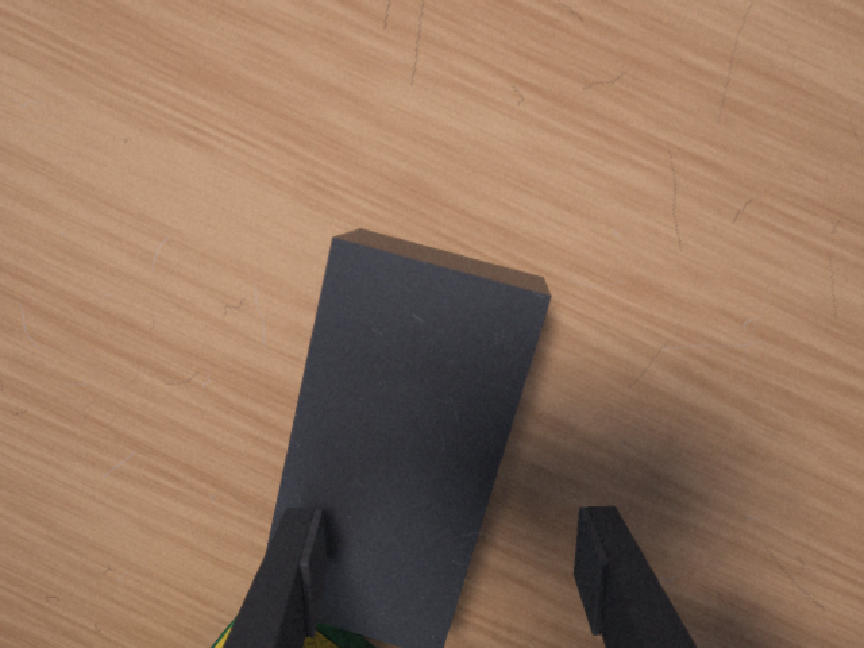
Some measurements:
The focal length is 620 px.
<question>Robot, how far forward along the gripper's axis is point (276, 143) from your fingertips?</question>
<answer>0.03 m</answer>
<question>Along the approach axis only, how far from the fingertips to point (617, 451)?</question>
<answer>0.02 m</answer>
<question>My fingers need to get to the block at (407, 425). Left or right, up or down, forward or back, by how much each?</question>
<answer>left 0.01 m, up 0.02 m and forward 0.00 m</answer>
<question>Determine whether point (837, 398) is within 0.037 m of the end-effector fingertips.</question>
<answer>no</answer>
